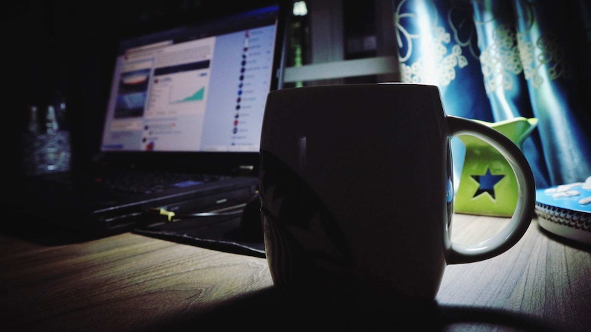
How far should the jaws open to grab the mug handle (centimeters)? Reply in plain English. For the mug handle, the width is 4.6 cm.
Could you tell me how long the green plastic object is in the real world (centimeters)? Reply in plain English. Along its longest axis, the green plastic object measures 9.0 cm.
How broad is the white ceramic mug (centimeters)? Reply in plain English. The width of the white ceramic mug is 12.3 cm.
How far apart are the green plastic object at 490,172 and the white ceramic mug at 368,194 in real space, point to point (centimeters)? Reply in plain English. The segment joining the green plastic object at 490,172 and the white ceramic mug at 368,194 has a length of 24.6 cm.
Of the mug handle and the green plastic object, which is a longer way from the camera? Reply in plain English. In this photo, of the mug handle and the green plastic object, the more distant one is the green plastic object.
